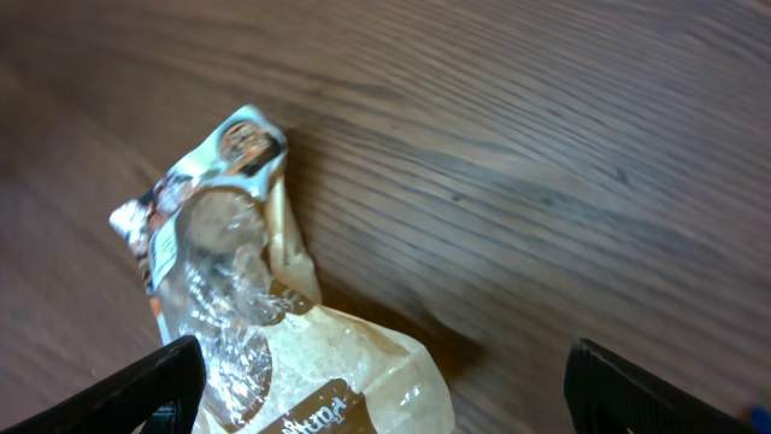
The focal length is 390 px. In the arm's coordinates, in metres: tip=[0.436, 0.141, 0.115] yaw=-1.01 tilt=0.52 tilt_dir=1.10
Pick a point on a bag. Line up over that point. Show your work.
Bag: at (315, 371)
Going straight down, the gripper lands at: (446, 282)
Gap right in the image: about -0.056 m
Gap up in the image: about -0.039 m
Image right, in the arm's axes = (cos(yaw), sin(yaw)) = (cos(-1.01), sin(-1.01)) = (0.532, -0.847)
Image up, in the arm's axes = (-sin(yaw), cos(yaw)) = (0.847, 0.532)
Move = gap right * image right + gap up * image up = -0.056 * (0.532, -0.847) + (-0.039) * (0.847, 0.532) = (-0.063, 0.027) m
Target = tip + move = (0.436, 0.141) + (-0.063, 0.027) = (0.373, 0.168) m
Length of the move = sqrt((-0.063)^2 + 0.027^2) = 0.069 m
Already lined up (within 0.02 m)? 0.069 >= 0.02, so no
